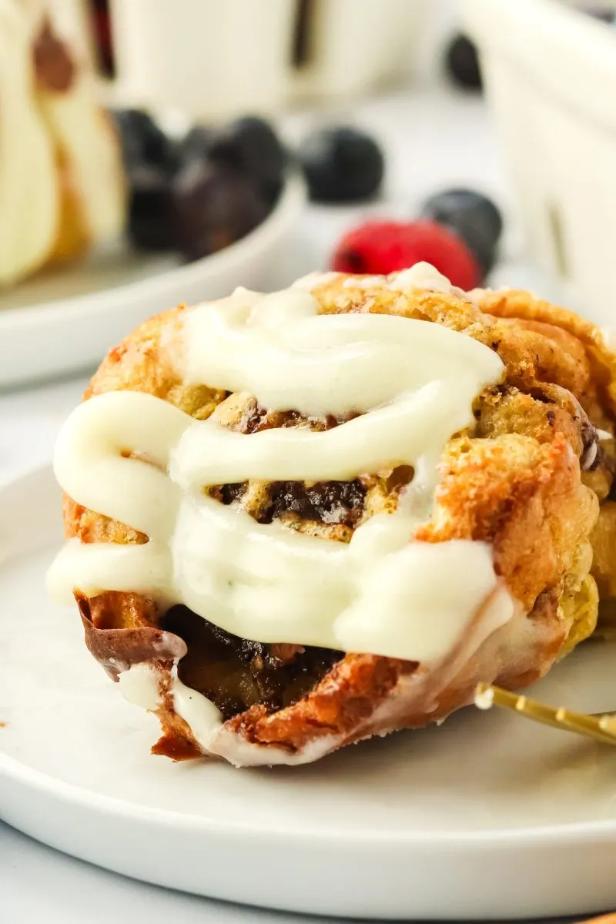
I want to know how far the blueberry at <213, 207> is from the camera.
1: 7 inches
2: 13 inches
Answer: 2
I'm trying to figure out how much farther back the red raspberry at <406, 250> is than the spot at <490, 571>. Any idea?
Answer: 4 inches
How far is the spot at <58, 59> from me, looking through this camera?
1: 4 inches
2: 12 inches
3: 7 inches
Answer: 2
